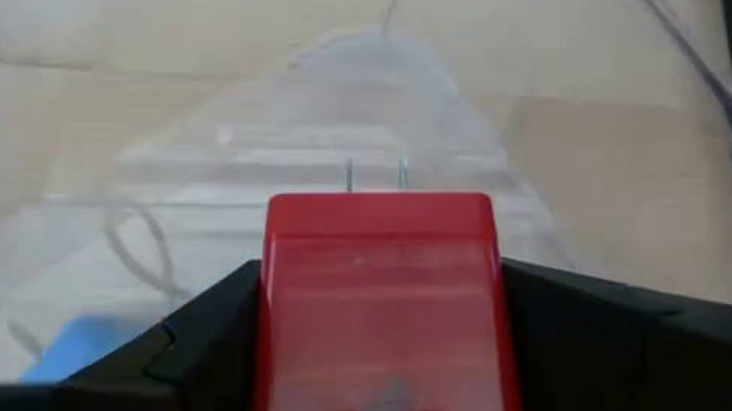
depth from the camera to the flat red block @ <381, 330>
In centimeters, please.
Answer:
8.3
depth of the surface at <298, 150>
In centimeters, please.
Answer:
16.3
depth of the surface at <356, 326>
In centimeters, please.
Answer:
8.3
